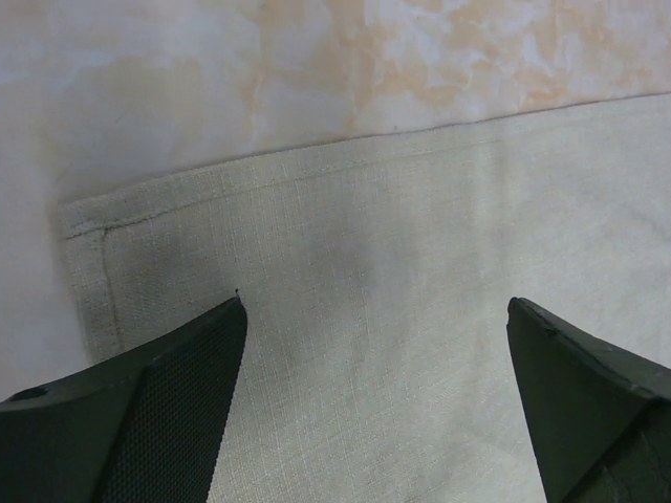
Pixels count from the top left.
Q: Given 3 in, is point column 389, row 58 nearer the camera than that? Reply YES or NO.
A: NO
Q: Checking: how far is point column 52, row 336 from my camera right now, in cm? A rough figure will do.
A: 13 cm
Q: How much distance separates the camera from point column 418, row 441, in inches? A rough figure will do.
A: 8 in
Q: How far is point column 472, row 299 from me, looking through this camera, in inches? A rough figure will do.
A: 8 in
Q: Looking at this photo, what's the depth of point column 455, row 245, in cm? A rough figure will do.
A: 20 cm
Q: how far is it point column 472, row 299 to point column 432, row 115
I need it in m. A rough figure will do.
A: 0.09 m
